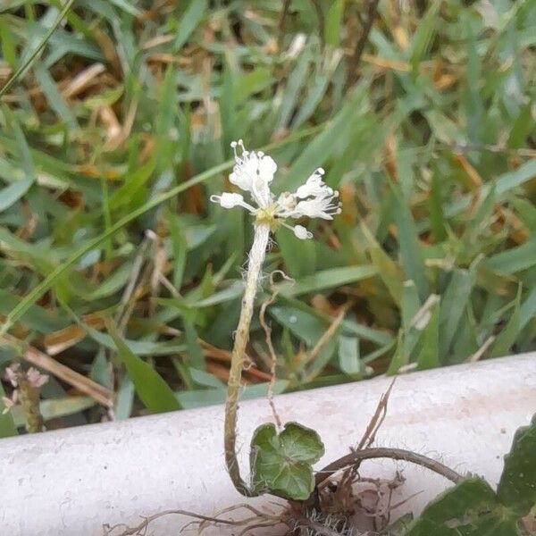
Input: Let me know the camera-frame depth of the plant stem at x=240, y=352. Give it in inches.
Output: It's about 7.1 in away.
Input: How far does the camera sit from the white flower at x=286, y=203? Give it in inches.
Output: About 7.0 in from the camera.
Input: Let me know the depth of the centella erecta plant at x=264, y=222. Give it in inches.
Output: It's 7.1 in away.
